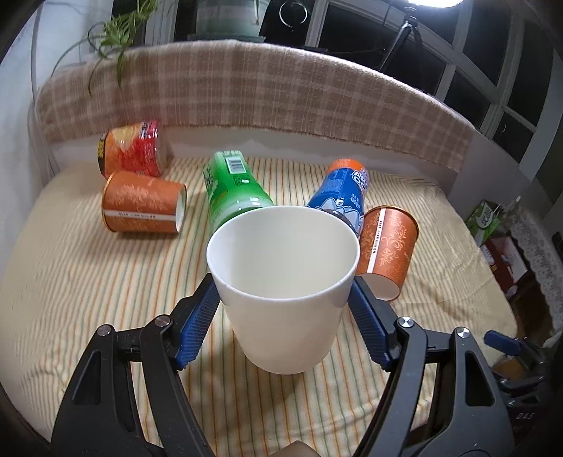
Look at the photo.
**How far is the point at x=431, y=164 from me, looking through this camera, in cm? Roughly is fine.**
41

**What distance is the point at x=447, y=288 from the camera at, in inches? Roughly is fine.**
9

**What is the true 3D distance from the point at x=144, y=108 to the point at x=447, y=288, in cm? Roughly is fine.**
53

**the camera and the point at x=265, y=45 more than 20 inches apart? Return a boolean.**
False

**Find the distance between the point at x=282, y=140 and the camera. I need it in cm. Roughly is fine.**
34

